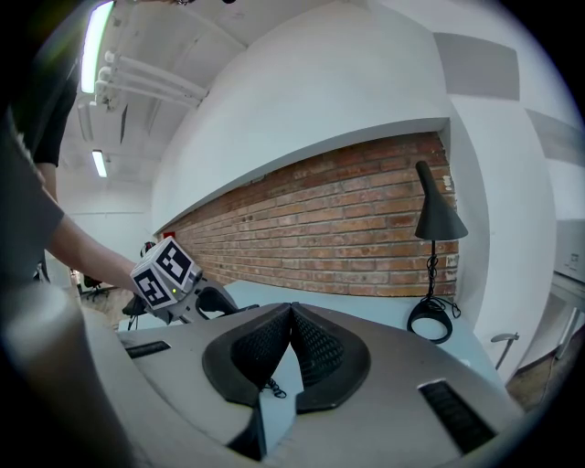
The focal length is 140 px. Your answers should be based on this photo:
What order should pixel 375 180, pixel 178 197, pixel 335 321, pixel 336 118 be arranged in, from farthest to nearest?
pixel 178 197 → pixel 375 180 → pixel 336 118 → pixel 335 321

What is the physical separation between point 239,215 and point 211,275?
0.741 meters

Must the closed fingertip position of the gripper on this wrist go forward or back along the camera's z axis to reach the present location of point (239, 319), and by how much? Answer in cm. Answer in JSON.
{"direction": "back", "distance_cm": 3.3}

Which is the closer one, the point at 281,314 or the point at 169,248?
the point at 281,314

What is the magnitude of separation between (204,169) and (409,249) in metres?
1.341

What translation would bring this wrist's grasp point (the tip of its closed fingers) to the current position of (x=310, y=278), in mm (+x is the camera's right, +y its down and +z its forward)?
(89, 160, 560)

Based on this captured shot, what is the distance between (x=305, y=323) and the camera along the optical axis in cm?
8.2

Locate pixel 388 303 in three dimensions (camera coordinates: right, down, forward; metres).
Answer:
(0.363, 0.262, 0.437)

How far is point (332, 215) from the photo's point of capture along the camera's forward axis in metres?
0.589

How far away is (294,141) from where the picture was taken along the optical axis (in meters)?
0.506

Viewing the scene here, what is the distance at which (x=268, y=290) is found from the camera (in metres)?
0.752

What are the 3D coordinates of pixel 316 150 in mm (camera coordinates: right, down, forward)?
(95, -351, 516)

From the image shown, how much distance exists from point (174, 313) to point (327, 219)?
589 millimetres

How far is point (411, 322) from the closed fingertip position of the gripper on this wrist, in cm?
44.8

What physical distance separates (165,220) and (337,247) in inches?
94.24

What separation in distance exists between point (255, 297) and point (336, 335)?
0.704 m

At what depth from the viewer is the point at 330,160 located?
568mm

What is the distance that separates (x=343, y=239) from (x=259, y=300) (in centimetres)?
48.9

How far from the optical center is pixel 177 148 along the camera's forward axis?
1322mm

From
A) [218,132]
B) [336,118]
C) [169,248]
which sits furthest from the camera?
[218,132]

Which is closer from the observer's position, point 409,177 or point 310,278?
point 409,177

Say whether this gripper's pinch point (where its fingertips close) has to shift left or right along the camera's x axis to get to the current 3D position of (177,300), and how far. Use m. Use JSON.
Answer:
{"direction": "left", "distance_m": 0.161}

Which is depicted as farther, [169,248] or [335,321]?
[169,248]

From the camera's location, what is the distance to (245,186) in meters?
0.858

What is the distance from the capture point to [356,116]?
376mm

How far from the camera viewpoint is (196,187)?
0.978 m

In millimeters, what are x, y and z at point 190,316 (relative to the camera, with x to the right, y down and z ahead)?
(-155, 122, 162)
